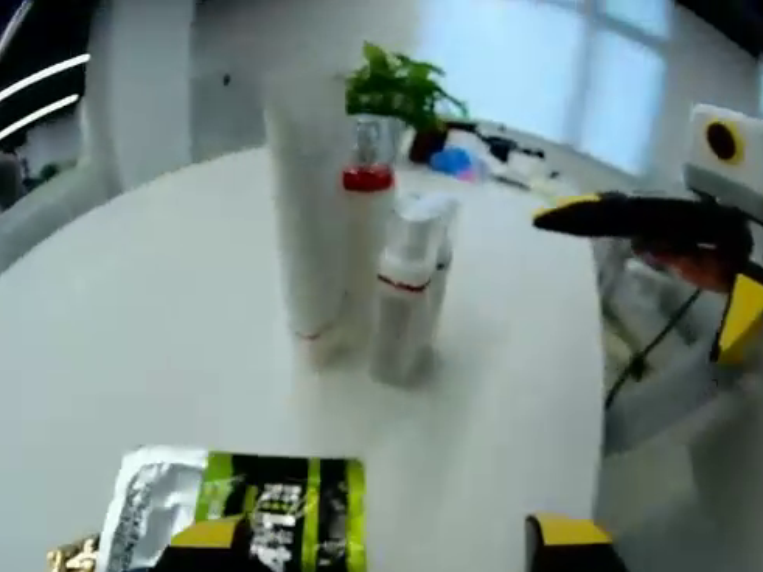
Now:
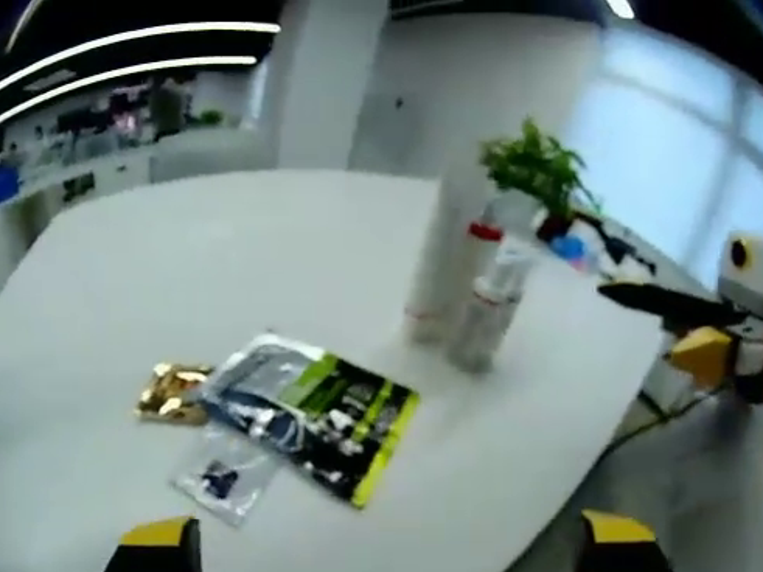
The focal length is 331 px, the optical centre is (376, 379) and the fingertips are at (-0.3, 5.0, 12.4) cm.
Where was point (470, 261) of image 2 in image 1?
[361, 227]
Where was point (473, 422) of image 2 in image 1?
[440, 459]
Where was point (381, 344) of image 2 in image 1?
[282, 396]
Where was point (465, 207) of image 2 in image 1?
[327, 148]
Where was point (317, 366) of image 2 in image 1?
[210, 478]
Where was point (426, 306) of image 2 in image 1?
[318, 319]
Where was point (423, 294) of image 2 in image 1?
[307, 303]
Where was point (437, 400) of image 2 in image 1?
[385, 448]
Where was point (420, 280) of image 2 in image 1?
[295, 285]
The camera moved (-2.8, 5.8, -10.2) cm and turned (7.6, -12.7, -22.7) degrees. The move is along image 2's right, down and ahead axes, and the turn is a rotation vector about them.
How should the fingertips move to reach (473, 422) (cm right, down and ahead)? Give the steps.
In image 1: (440, 459)
Lens distortion: small
Without the rotation = (440, 459) rotated by (-7.6, 12.7, 22.7) degrees = (474, 549)
Parallax in y = 549 - 422 = 127 px
Pixels from centre = 549 - 379 = 170 px
Depth = (focal length × move down - pixels from centre × move ahead) / parallax = (331 × 5.8 - 170 × (-10.2)) / 127 = (1919.8 - (-1734)) / 127 = 3653.8 / 127 = 28.8 cm
Right of the camera ≈ 8.7 cm
Down from the camera ≈ 3.8 cm
Offset = (right, down, depth) - fingertips = (8.7, 3.8, 28.8) - (-0.3, 5.0, 12.4) = (9.0, -1.2, 16.4) cm
Would closing now pinch that exact spot? no
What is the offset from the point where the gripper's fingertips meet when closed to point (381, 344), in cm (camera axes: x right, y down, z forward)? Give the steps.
In image 1: (282, 396)
Lens distortion: small
Without the rotation = (282, 396) rotated by (-7.6, 12.7, 22.7) degrees = (348, 415)
Parallax in y = 415 - 344 = 71 px
Pixels from centre = 415 - 379 = 36 px
Depth = (focal length × move down - pixels from centre × move ahead) / parallax = (331 × 5.8 - 36 × (-10.2)) / 71 = (1919.8 - (-367.2)) / 71 = 2287 / 71 = 32.2 cm
Right of the camera = (x - centre x) × depth / focal length = (381 - 376) × 32.2 / 331 = 0.5 cm
Down from the camera = (y - centre y) × depth / focal length = (344 - 379) × 32.2 / 331 = -3.4 cm
Offset = (right, down, depth) - fingertips = (0.5, -3.4, 32.2) - (-0.3, 5.0, 12.4) = (0.8, -8.4, 19.8) cm
Would closing now pinch that exact spot? no
